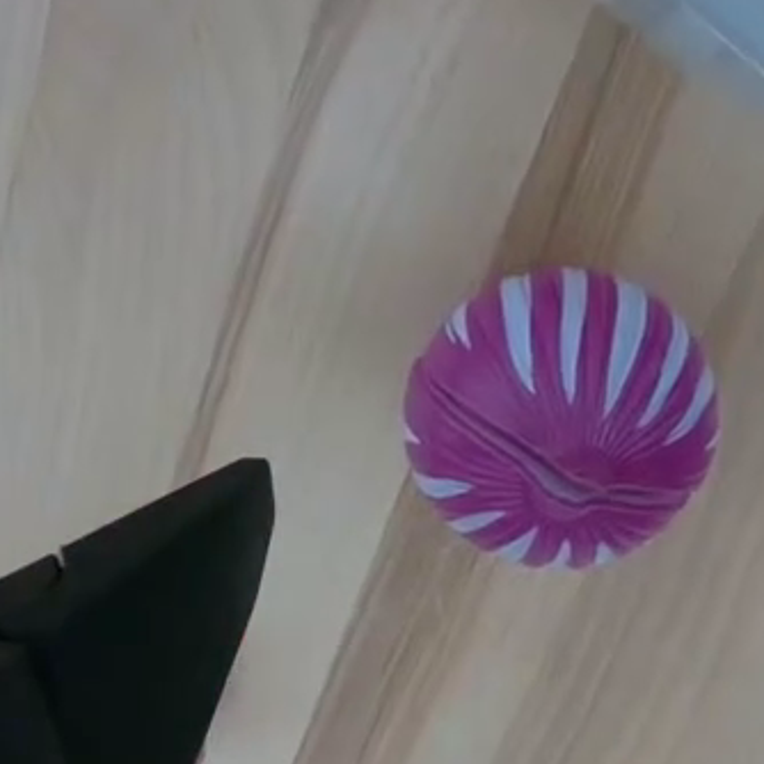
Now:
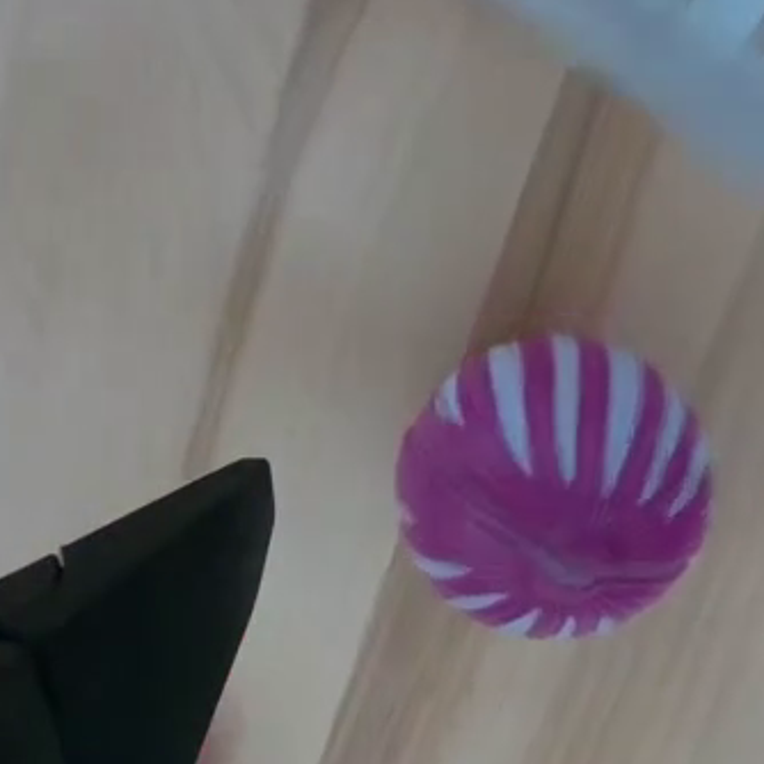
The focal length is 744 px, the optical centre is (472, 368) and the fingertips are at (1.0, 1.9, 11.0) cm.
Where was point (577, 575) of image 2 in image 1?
[578, 495]
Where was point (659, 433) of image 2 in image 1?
[664, 362]
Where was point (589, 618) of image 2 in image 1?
[587, 543]
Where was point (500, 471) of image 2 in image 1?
[505, 390]
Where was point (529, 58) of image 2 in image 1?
[551, 9]
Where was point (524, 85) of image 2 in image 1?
[549, 26]
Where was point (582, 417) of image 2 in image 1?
[586, 341]
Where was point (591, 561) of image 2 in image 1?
[592, 482]
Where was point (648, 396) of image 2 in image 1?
[654, 326]
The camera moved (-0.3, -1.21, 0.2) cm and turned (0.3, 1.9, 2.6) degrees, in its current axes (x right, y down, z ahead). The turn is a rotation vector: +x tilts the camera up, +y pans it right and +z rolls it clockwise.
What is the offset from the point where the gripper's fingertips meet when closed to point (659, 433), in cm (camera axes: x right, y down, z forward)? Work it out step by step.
Match in image 1: (664, 362)
Lens distortion: small
With the camera's turn undone = (664, 362) rotated by (-0.3, -1.9, -2.6) degrees = (638, 358)
Disparity in y = 358 − 433 = -75 px
Pixels from centre = 358 − 368 = -10 px
Depth = (focal length × move down − pixels from centre × move ahead) / disparity = (744 × (-1.21) − (-10) × 0.2) / (-75) = (-900.24 − (-2)) / (-75) = -898.24 / (-75) = 12.0 cm
Right of the camera = (x − centre x) × depth / focal length = (659 − 472) × 12.0 / 744 = 3.0 cm
Down from the camera = (y − centre y) × depth / focal length = (433 − 368) × 12.0 / 744 = 1.0 cm
Offset = (right, down, depth) − fingertips = (3.0, 1.0, 12.0) − (1.0, 1.9, 11.0) = (2.0, -0.9, 1.0) cm
If I closed now, would that point be between the fingertips? maybe
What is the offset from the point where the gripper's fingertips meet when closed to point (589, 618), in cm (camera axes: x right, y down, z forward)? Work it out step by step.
Match in image 1: (587, 543)
Lens distortion: small
With the camera's turn undone = (587, 543) rotated by (-0.3, -1.9, -2.6) degrees = (570, 541)
Disparity in y = 541 − 618 = -77 px
Pixels from centre = 541 − 368 = 173 px
Depth = (focal length × move down − pixels from centre × move ahead) / disparity = (744 × (-1.21) − 173 × 0.2) / (-77) = (-900.24 − 34.6) / (-77) = -934.84 / (-77) = 12.1 cm
Right of the camera = (x − centre x) × depth / focal length = (589 − 472) × 12.1 / 744 = 1.9 cm
Down from the camera = (y − centre y) × depth / focal length = (618 − 368) × 12.1 / 744 = 4.1 cm
Offset = (right, down, depth) − fingertips = (1.9, 4.1, 12.1) − (1.0, 1.9, 11.0) = (0.9, 2.2, 1.1) cm
If I closed now, would that point be between the fingertips? no
